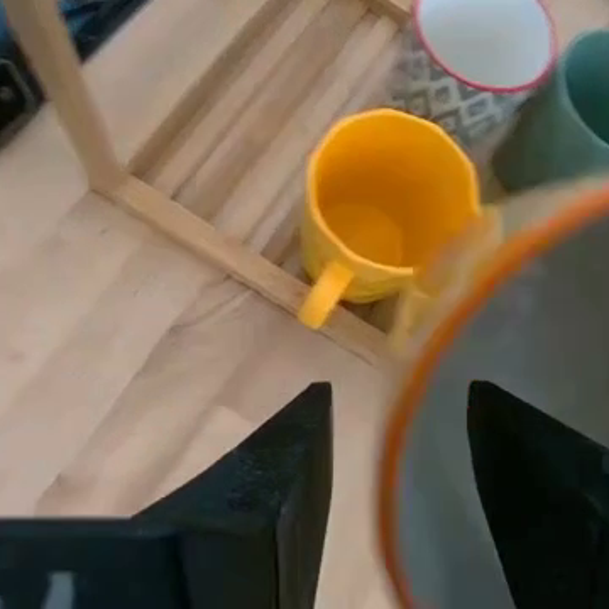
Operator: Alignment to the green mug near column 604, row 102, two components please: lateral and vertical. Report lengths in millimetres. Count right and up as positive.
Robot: [160, 57]
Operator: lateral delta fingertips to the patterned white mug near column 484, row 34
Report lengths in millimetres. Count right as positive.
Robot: 61
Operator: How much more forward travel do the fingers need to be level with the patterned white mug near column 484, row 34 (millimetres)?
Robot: 235
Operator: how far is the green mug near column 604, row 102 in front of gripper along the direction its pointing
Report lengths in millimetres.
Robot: 300
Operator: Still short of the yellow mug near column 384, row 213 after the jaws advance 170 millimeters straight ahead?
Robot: yes
